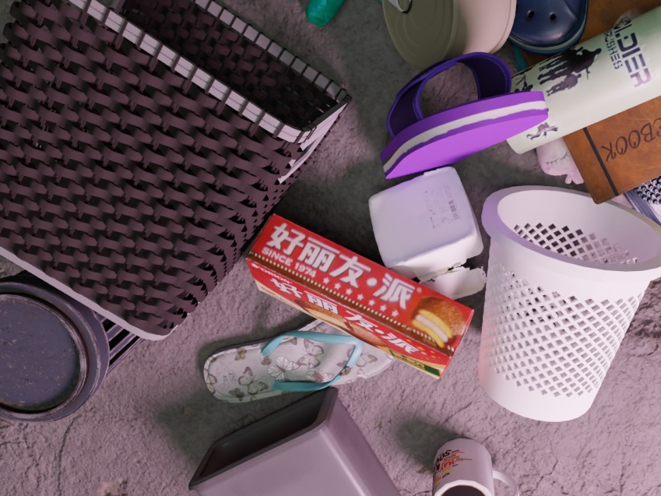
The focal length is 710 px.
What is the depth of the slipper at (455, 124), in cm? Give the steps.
Opposite edges: (382, 164), (543, 93)
Actual span across the line of sight ≈ 16.5 cm
Span in the image = √((543 - 382)² + (164 - 93)²) = 176 px
Distance = focal length × actual span / span in the image = 710 × 16.5 / 176 = 66.6 cm
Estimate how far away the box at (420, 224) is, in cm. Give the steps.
Opposite edges: (416, 177), (457, 299)
Actual span across the line of sight ≈ 14.5 cm
Span in the image = √((457 - 416)² + (299 - 177)²) = 129 px
Distance = focal length × actual span / span in the image = 710 × 14.5 / 129 = 79.8 cm
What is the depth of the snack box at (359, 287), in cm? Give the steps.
Opposite edges: (254, 242), (460, 344)
Actual span across the line of sight ≈ 24.8 cm
Span in the image = √((460 - 254)² + (344 - 242)²) = 230 px
Distance = focal length × actual span / span in the image = 710 × 24.8 / 230 = 76.6 cm
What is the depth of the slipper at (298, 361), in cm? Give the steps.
Opposite edges: (210, 391), (388, 355)
Actual span across the line of sight ≈ 21.7 cm
Span in the image = √((388 - 210)² + (391 - 355)²) = 182 px
Distance = focal length × actual span / span in the image = 710 × 21.7 / 182 = 84.7 cm
